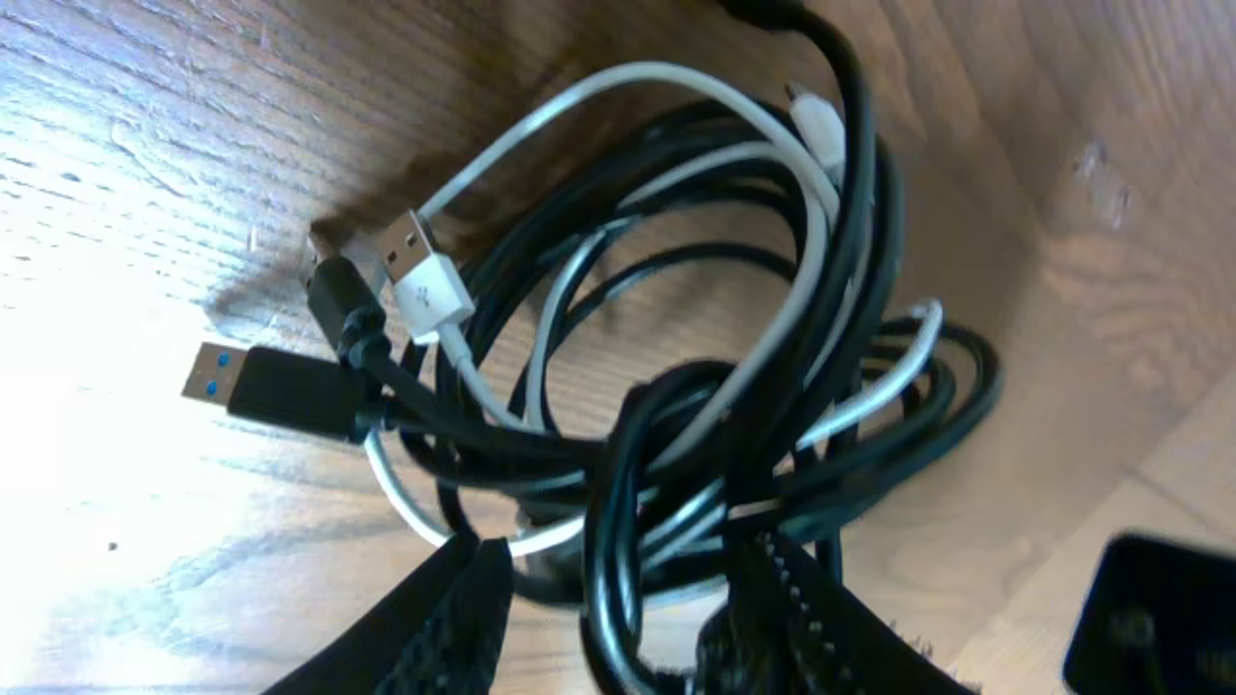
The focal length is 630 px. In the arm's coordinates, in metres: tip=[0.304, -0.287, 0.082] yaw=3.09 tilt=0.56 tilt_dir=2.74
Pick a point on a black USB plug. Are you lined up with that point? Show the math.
Black USB plug: at (284, 389)
Going straight down, the gripper lands at: (616, 570)
Offset right in the picture ≈ -0.038 m
Offset up in the picture ≈ 0.007 m
Picture right, in the arm's axes = (cos(yaw), sin(yaw)) = (cos(3.09), sin(3.09)) = (-0.999, 0.052)
Picture up, in the arm's axes = (-sin(yaw), cos(yaw)) = (-0.052, -0.999)
Move = offset right · picture right + offset up · picture up = -0.038 · (-0.999, 0.052) + 0.007 · (-0.052, -0.999) = (0.038, -0.009) m
New position = tip + move = (0.304, -0.287) + (0.038, -0.009) = (0.342, -0.296) m
Length of the move = √(0.038² + (-0.009)²) = 0.039 m
Lined up (within 0.02 m)? 0.039 ≥ 0.02, so no
